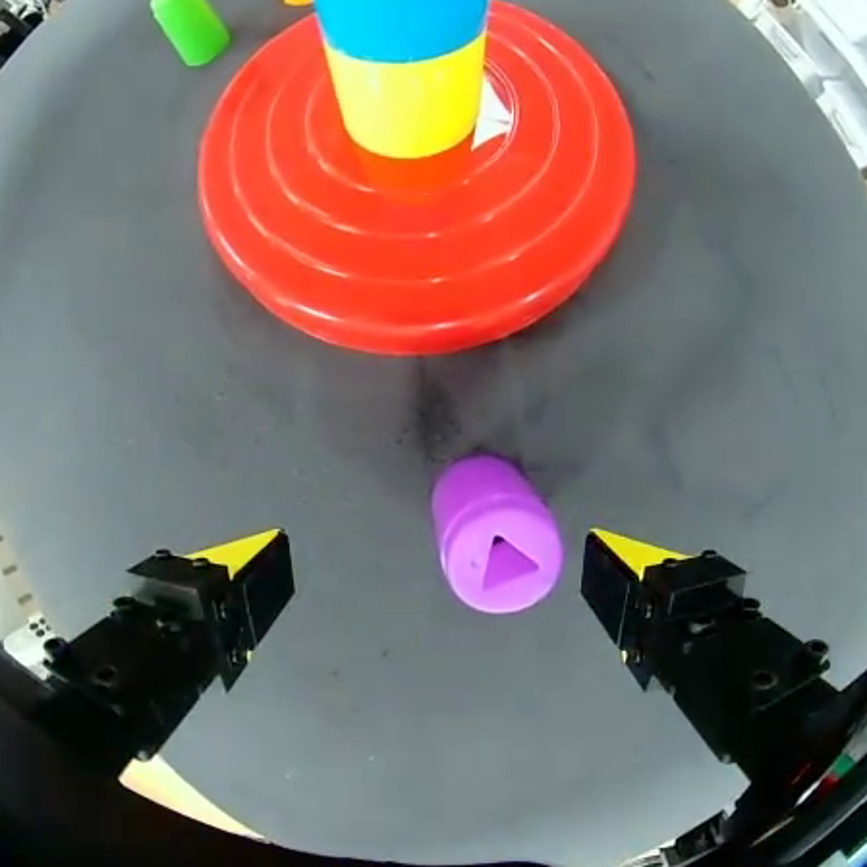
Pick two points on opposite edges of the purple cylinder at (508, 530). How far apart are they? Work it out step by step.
Real size ~ 2.7 cm
Endpoints: (439, 548), (553, 519)
Size in the image = sqrt((553 - 439)**2 + (548 - 519)**2) = 118 px
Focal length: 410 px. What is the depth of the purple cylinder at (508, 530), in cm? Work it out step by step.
Distance = focal length * real size / size in the image = 410 * 2.7 / 118 = 9.4 cm
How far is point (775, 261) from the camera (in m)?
0.140
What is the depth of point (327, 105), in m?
0.113
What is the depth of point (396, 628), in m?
0.140
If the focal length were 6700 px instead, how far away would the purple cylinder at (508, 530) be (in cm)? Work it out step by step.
Distance = focal length * real size / size in the image = 6700 * 2.7 / 118 = 153.3 cm
